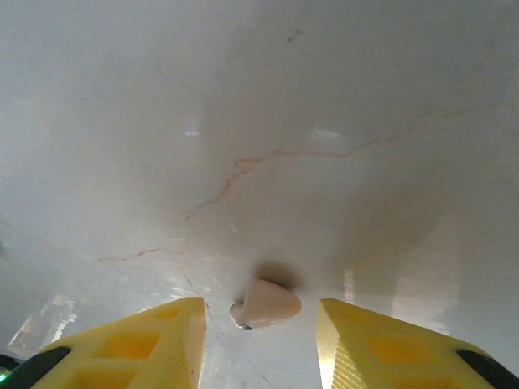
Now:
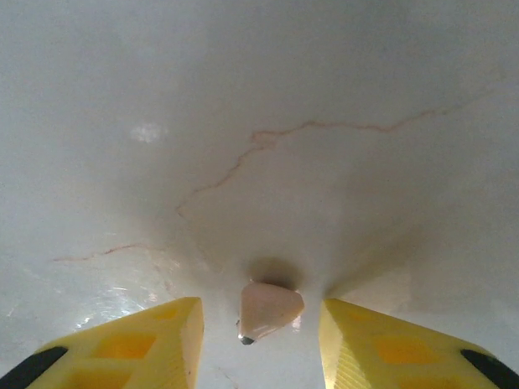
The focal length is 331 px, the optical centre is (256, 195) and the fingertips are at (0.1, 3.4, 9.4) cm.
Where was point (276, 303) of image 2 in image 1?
[276, 299]
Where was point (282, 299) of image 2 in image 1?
[279, 295]
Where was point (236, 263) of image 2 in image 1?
[241, 265]
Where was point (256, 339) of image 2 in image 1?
[258, 328]
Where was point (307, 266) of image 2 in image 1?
[302, 266]
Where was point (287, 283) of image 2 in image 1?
[288, 281]
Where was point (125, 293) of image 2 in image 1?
[157, 289]
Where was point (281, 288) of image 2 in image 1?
[280, 286]
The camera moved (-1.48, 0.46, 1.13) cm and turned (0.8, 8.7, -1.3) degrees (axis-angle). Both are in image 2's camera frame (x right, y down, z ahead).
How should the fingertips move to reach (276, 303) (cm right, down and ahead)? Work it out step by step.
In image 1: (276, 299)
Lens distortion: small
Without the rotation = (276, 299) rotated by (-0.8, -8.7, 1.3) degrees = (223, 304)
Disparity in x = 223 - 276 = -53 px
Pixels from centre = 223 - 256 = -33 px
Depth = (focal length * move right - pixels from centre * move ahead) / disparity = (331 * (-1.48) - (-33) * 1.13) / (-53) = (-489.88 - (-37.29)) / (-53) = -452.59 / (-53) = 8.5 cm
Right of the camera = (x - centre x) * depth / focal length = (276 - 256) * 8.5 / 331 = 0.5 cm
Down from the camera = (y - centre y) * depth / focal length = (303 - 195) * 8.5 / 331 = 2.8 cm
From the fingertips = (right, down, depth) - fingertips = (0.5, 2.8, 8.5) - (0.1, 3.4, 9.4) = (0.4, -0.6, -0.9) cm
Would the fingertips close on that exact spot? yes
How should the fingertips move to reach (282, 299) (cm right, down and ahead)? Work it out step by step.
In image 1: (279, 295)
Lens distortion: small
Without the rotation = (279, 295) rotated by (-0.8, -8.7, 1.3) degrees = (226, 300)
Disparity in x = 226 - 282 = -56 px
Pixels from centre = 226 - 256 = -30 px
Depth = (focal length * move right - pixels from centre * move ahead) / disparity = (331 * (-1.48) - (-30) * 1.13) / (-56) = (-489.88 - (-33.9)) / (-56) = -455.98 / (-56) = 8.1 cm
Right of the camera = (x - centre x) * depth / focal length = (282 - 256) * 8.1 / 331 = 0.6 cm
Down from the camera = (y - centre y) * depth / focal length = (299 - 195) * 8.1 / 331 = 2.5 cm
From the fingertips = (right, down, depth) - fingertips = (0.6, 2.5, 8.1) - (0.1, 3.4, 9.4) = (0.5, -0.9, -1.3) cm
Would the fingertips close on that exact spot? maybe
